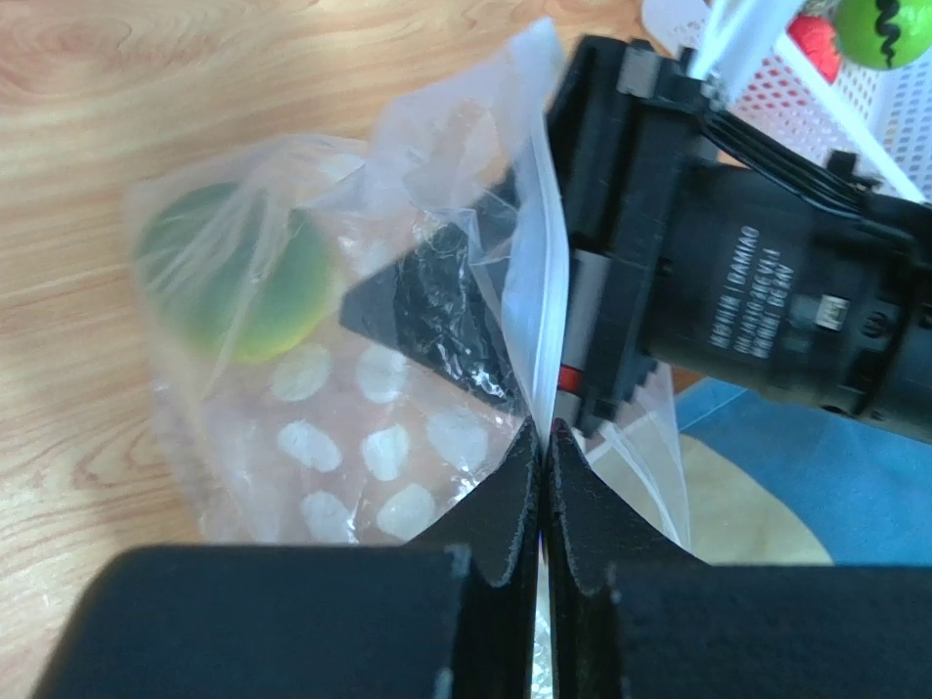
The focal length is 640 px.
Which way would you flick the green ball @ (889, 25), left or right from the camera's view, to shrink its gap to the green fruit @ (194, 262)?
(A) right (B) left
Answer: B
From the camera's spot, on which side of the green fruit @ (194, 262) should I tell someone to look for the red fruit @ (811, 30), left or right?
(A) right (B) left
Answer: A
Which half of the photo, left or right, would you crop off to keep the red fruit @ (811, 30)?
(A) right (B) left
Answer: B
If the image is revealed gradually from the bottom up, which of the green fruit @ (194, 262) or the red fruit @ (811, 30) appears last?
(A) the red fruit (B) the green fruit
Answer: A
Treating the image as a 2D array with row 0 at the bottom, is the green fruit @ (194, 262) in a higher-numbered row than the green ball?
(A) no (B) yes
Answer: A
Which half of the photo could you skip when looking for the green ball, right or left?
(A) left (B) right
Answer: A
